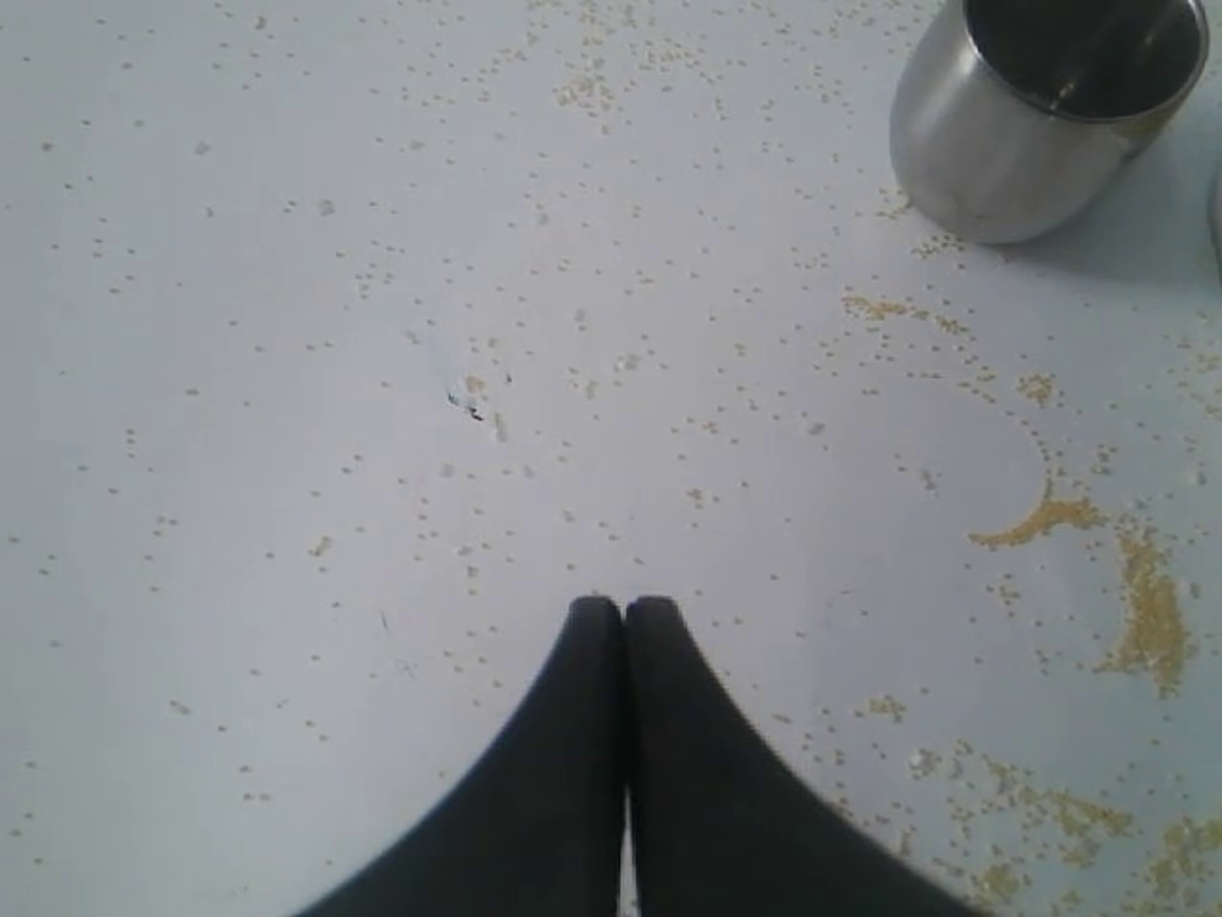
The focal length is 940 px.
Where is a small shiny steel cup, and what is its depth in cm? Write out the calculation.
Position in the image: (1028, 100)
Opposite edges: (892, 121), (1167, 121)
Apparent span = 1167 − 892 = 275 px
Real span ≈ 7.6 cm
Depth = focal length × real span / apparent span = 940 × 7.6 / 275 = 26.0 cm
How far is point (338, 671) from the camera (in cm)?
27.0
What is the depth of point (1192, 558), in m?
0.283
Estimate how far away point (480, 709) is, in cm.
26.7
